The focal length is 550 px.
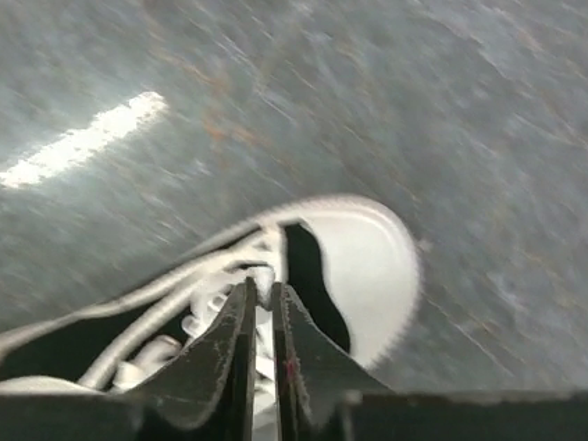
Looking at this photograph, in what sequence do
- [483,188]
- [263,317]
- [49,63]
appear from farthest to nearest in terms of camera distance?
[483,188]
[49,63]
[263,317]

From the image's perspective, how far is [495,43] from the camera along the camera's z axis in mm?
301

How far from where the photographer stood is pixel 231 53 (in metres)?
0.289

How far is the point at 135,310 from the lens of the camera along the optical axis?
0.738ft

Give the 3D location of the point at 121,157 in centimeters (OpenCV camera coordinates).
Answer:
(-9.1, -3.3, 28.4)

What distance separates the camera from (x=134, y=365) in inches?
8.27

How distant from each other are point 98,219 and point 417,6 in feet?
0.677

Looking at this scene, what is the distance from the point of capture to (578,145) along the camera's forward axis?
306mm

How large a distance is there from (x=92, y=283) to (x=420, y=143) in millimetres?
191

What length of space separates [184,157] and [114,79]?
0.180 feet

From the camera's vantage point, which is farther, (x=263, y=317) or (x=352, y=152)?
(x=352, y=152)

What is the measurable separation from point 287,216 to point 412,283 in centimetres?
6.7

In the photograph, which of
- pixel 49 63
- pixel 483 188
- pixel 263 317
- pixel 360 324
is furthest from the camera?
pixel 483 188

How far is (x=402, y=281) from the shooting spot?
0.852 ft

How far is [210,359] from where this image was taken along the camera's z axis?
0.093 m

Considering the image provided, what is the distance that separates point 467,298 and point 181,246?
15.8 centimetres

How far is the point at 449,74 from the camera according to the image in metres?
0.299

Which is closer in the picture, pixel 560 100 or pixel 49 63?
pixel 49 63

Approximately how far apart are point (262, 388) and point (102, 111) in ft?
0.536

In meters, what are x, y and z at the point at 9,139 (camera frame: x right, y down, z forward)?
(-0.150, -0.042, 0.278)

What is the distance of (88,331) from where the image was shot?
221mm

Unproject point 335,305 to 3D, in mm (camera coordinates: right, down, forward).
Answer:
(19, 40, 257)

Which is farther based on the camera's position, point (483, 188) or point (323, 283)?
point (483, 188)
